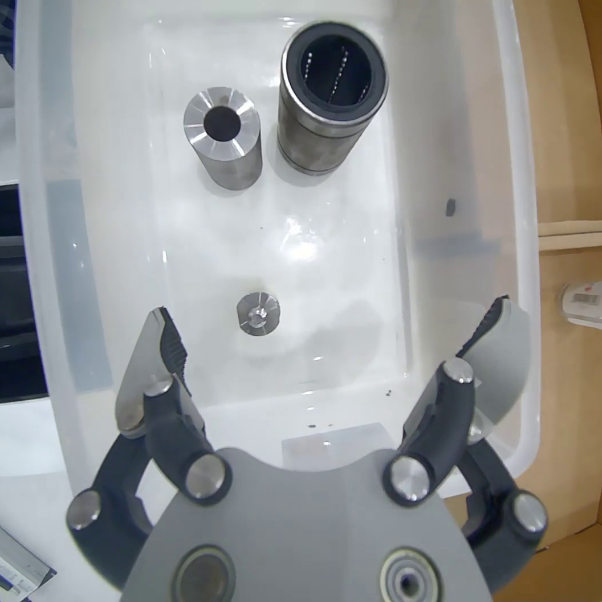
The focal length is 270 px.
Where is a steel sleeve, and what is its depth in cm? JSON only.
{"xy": [225, 139], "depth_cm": 13.9}
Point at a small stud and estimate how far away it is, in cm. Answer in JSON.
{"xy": [258, 314], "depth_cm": 14.9}
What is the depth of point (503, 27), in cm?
10.7
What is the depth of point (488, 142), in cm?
12.3
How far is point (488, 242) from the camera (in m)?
0.13
